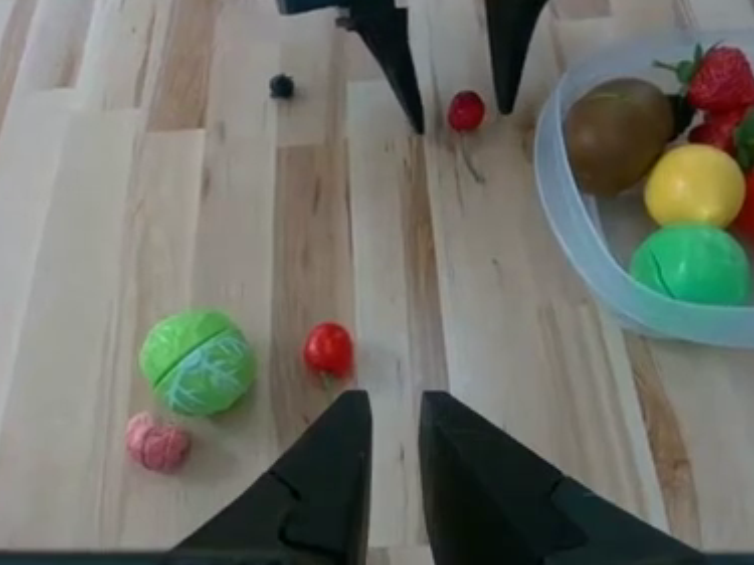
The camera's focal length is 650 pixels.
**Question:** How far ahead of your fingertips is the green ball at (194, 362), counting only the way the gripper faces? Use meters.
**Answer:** 0.158 m.

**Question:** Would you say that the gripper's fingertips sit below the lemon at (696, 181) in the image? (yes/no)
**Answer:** Yes.

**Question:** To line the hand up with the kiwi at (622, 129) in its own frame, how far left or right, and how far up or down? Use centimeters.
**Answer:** Right by 12.2 cm and up by 3.1 cm.

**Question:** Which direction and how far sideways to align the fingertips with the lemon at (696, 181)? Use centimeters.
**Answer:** Right by 15.6 cm.

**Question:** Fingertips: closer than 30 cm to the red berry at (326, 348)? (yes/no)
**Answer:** Yes.

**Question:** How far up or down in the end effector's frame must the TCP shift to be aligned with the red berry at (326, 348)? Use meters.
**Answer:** Down by 0.063 m.

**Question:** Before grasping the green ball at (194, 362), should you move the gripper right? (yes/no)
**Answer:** No.

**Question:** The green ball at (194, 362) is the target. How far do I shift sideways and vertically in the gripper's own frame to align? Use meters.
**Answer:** Left by 0.076 m and down by 0.060 m.

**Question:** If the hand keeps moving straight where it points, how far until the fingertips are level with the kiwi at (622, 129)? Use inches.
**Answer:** 9.0 in.

